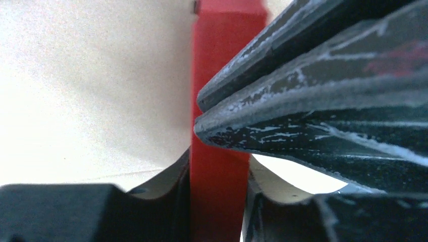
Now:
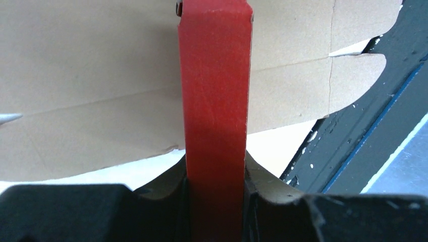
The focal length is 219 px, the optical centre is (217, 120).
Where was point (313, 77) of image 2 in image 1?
[297, 165]
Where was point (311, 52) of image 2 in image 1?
hidden
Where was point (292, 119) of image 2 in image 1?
hidden
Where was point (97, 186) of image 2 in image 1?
on the gripper
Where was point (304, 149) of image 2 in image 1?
hidden
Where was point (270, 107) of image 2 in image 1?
hidden
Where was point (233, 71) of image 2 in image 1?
moved
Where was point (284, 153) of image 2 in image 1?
hidden
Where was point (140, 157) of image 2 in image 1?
hidden
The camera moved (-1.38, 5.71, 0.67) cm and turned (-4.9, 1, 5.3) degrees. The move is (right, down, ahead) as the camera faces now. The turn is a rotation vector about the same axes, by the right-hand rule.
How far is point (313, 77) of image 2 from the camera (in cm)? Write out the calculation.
Same point in image 1: (297, 165)
Lens distortion: small
Without the rotation = (297, 165) rotated by (4.9, -1, -5.3) degrees = (295, 138)
Parallax in y = 138 - 77 = 61 px
Pixels from centre = 138 - 120 = 18 px
Depth = (focal length * move down - pixels from centre * move ahead) / parallax = (219 * 5.71 - 18 * 0.67) / 61 = (1250.49 - 12.06) / 61 = 1238.43 / 61 = 20.3 cm
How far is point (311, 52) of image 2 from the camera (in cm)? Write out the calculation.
Same point in image 1: hidden, so can't triangulate
Depth ~ 18.7 cm
